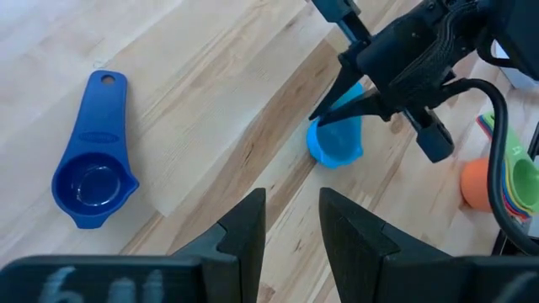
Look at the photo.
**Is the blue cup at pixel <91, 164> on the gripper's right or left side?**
left

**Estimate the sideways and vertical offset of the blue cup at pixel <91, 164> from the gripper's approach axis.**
158 mm left / 29 mm down

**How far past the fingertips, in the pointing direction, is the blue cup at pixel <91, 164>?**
~109 mm

